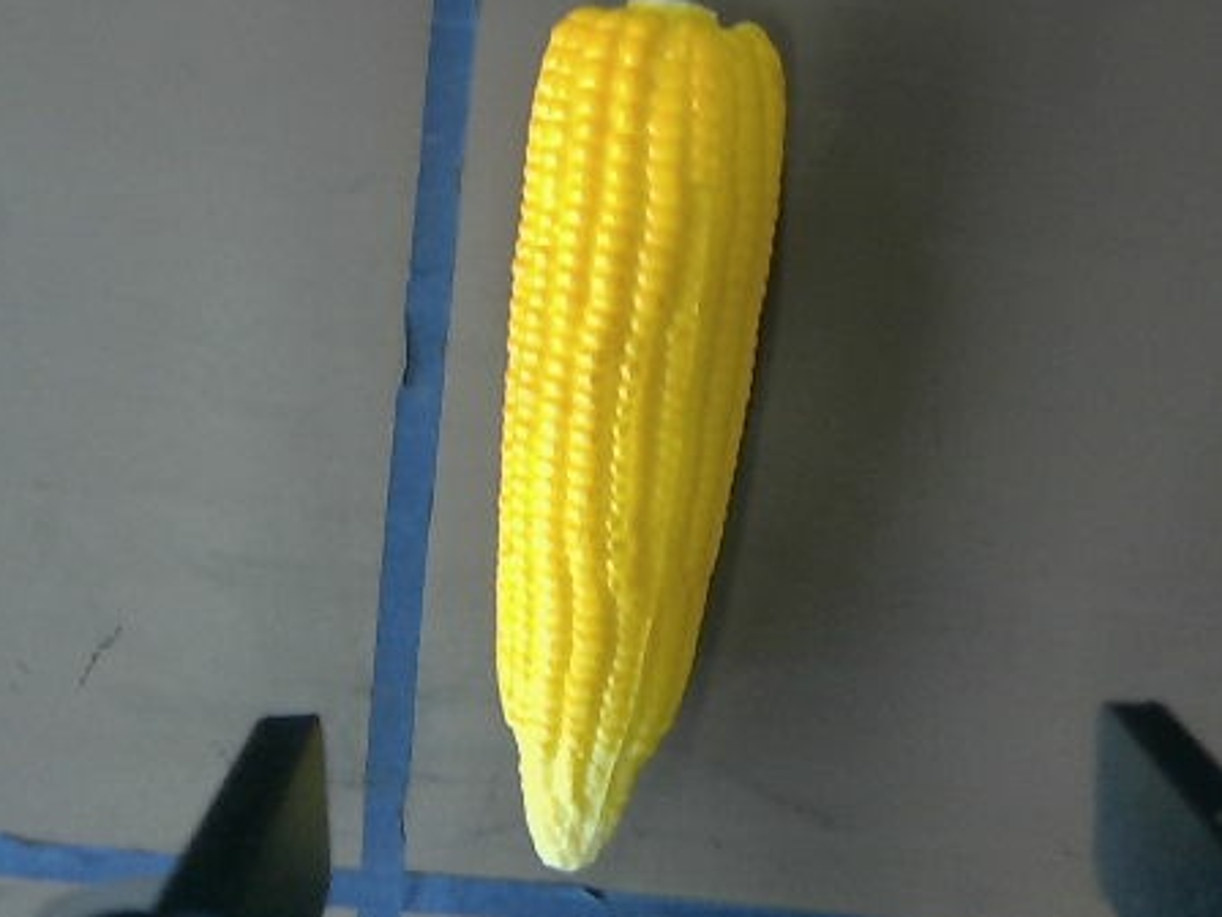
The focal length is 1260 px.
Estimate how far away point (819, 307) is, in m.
0.28
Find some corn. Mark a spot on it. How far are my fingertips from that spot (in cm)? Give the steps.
Where the fingertips would meet: pixel (699, 738), depth ≈ 16.0 cm
Corn: pixel (636, 418), depth ≈ 24.5 cm
Forward = object depth - fingertip depth = 24.5 - 16.0 = 8.5 cm
Right of the fingertips ≈ -0.6 cm
Down from the fingertips ≈ -3.1 cm
Straight-line distance = sqrt(forward^2 + right^2 + down^2) = sqrt(8.5^2 + (-0.6)^2 + (-3.1)^2) = 9.1 cm
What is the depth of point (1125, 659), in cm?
29.1
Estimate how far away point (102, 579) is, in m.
0.29
